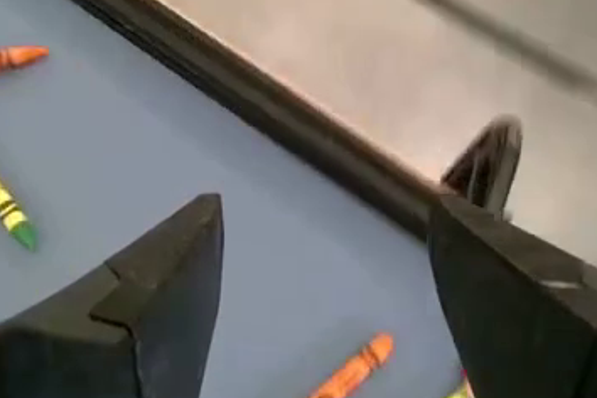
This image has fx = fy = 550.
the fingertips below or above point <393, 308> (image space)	Above
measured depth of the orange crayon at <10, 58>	271 millimetres
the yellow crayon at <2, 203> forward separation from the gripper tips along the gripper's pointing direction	108 millimetres
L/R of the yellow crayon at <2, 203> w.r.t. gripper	Left
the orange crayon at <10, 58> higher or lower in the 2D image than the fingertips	Higher
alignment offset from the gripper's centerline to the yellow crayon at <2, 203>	126 millimetres left, 54 millimetres down
